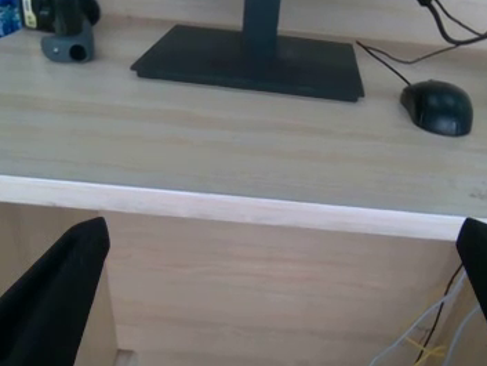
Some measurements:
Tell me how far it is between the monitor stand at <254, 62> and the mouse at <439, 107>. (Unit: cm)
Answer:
19.1
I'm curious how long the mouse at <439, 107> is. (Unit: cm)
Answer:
6.7
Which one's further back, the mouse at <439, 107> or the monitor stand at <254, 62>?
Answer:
monitor stand
